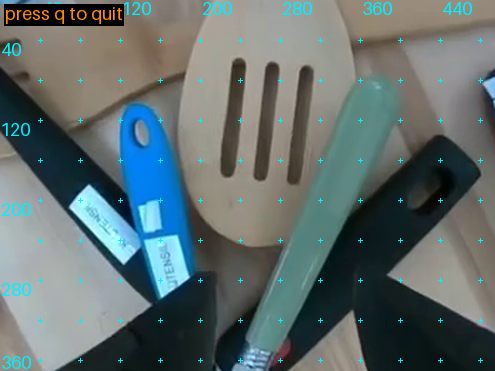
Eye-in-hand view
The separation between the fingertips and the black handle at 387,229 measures 6 centimeters.
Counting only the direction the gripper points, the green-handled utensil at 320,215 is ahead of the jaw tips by 4 centimeters.
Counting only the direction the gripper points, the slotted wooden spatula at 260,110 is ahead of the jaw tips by 7 centimeters.
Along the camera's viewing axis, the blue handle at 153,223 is 15 centimeters out.
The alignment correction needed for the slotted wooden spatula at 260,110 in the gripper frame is 1 centimeter left and 3 centimeters up.
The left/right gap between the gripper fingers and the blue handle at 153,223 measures 4 centimeters left.
